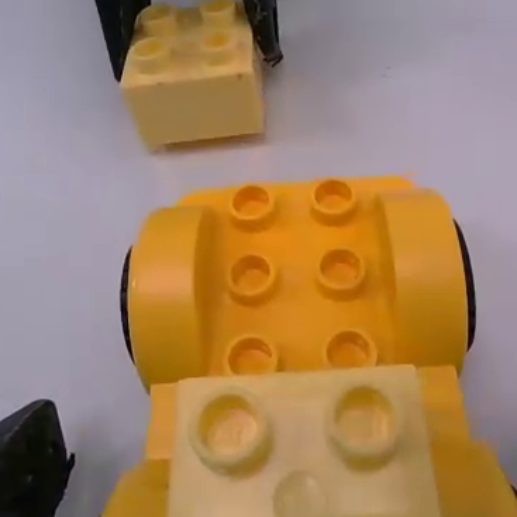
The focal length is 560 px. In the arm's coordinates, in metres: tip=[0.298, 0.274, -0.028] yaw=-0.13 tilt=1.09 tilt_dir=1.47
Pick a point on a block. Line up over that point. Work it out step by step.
Block: at (189, 83)
Going straight down, the gripper lands at: (300, 430)
Offset right in the picture ≈ -0.025 m
Offset up in the picture ≈ 0.078 m
Picture right, in the arm's axes = (cos(yaw), sin(yaw)) = (cos(-0.13), sin(-0.13)) = (0.992, -0.130)
Picture up, in the arm's axes = (-sin(yaw), cos(yaw)) = (0.130, 0.992)
Move = offset right · picture right + offset up · picture up = -0.025 · (0.992, -0.130) + 0.078 · (0.130, 0.992) = (-0.015, 0.081) m
Target = tip + move = (0.298, 0.274) + (-0.015, 0.081) = (0.283, 0.355) m
Length of the move = √((-0.015)² + 0.081²) = 0.082 m
Lined up before the move (within 0.02 m)? 0.082 ≥ 0.02, so no
